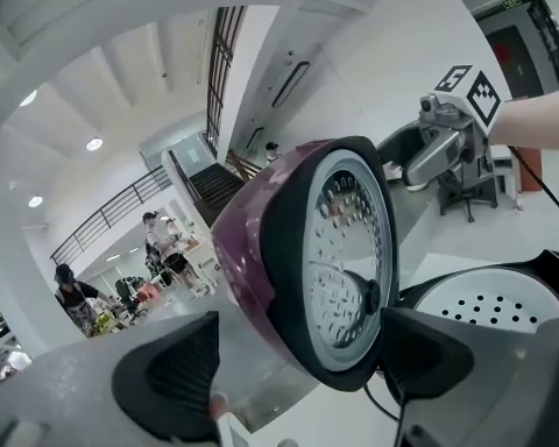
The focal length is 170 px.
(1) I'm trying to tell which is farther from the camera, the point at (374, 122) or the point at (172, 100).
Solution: the point at (172, 100)
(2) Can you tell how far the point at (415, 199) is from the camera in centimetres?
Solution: about 172 cm
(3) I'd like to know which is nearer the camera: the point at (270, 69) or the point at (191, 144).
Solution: the point at (270, 69)
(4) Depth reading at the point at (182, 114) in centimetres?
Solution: about 536 cm
